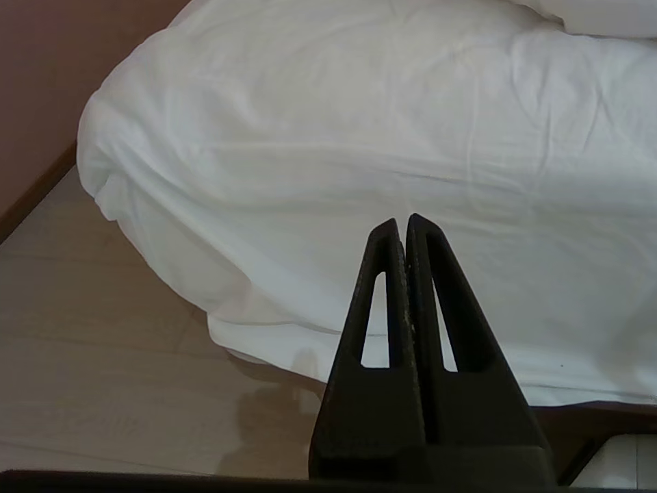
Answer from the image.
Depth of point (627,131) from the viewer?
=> approx. 299 mm
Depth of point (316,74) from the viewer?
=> approx. 375 mm
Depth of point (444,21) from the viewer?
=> approx. 407 mm
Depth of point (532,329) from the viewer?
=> approx. 409 mm
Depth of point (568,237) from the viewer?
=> approx. 327 mm
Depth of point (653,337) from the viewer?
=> approx. 375 mm
